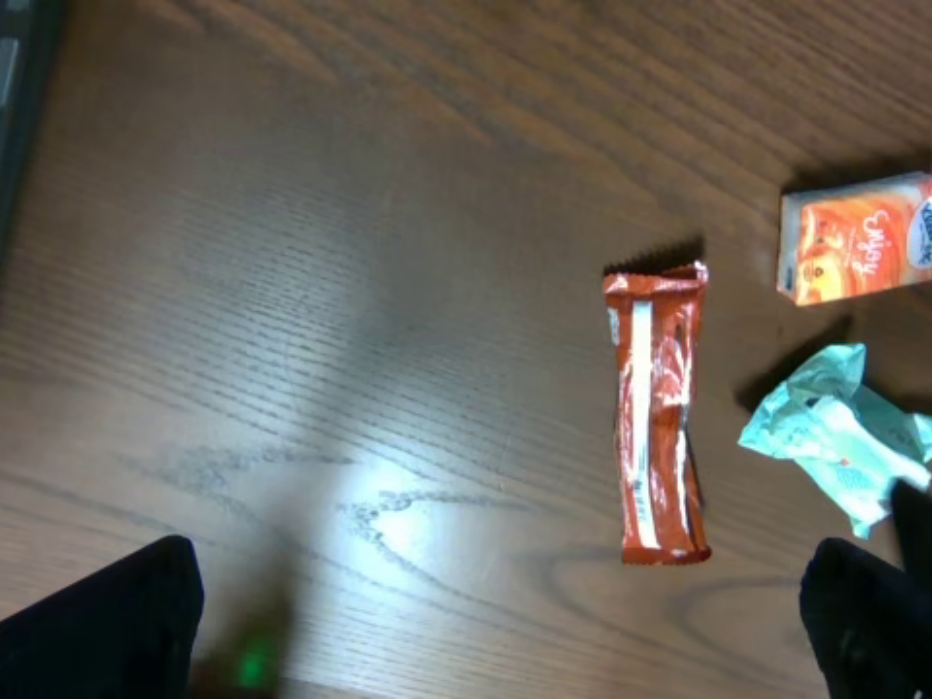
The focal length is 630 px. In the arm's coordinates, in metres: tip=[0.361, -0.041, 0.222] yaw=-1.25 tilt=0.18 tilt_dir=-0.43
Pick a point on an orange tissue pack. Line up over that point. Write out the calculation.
Orange tissue pack: pixel (865, 230)
Going straight down, the gripper lands at: (440, 269)
Error right in the image: about 0.197 m
Error up in the image: about 0.025 m
Image right, in the arm's axes = (cos(yaw), sin(yaw)) = (cos(-1.25), sin(-1.25)) = (0.315, -0.949)
Image up, in the arm's axes = (-sin(yaw), cos(yaw)) = (0.949, 0.315)
Move = error right * image right + error up * image up = 0.197 * (0.315, -0.949) + 0.025 * (0.949, 0.315) = (0.086, -0.179) m
New position = tip + move = (0.361, -0.041) + (0.086, -0.179) = (0.447, -0.220) m
Distance to move = sqrt(0.086^2 + (-0.179)^2) = 0.199 m
Already lined up (within 0.02 m)? 0.199 >= 0.02, so no
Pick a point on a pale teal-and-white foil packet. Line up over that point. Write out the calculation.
Pale teal-and-white foil packet: pixel (826, 424)
Going straight down, the gripper lands at: (440, 269)
Error right in the image: about 0.190 m
Error up in the image: about -0.071 m
Image right, in the arm's axes = (cos(yaw), sin(yaw)) = (cos(-1.25), sin(-1.25)) = (0.315, -0.949)
Image up, in the arm's axes = (-sin(yaw), cos(yaw)) = (0.949, 0.315)
Move = error right * image right + error up * image up = 0.190 * (0.315, -0.949) + (-0.071) * (0.949, 0.315) = (-0.008, -0.203) m
New position = tip + move = (0.361, -0.041) + (-0.008, -0.203) = (0.353, -0.244) m
Distance to move = sqrt((-0.008)^2 + (-0.203)^2) = 0.203 m
Already lined up (within 0.02 m)? 0.203 >= 0.02, so no
